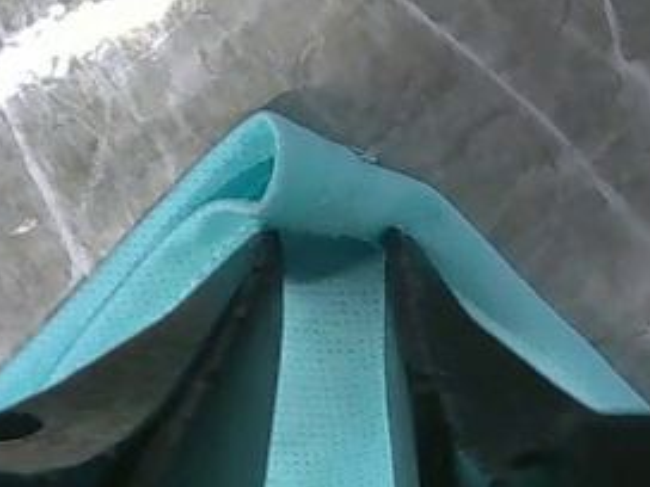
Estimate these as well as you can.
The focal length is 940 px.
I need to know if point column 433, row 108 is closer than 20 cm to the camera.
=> yes
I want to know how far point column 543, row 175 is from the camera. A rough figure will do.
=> Approximately 0.14 m.
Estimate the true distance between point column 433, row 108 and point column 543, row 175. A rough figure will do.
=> About 0.02 m apart.
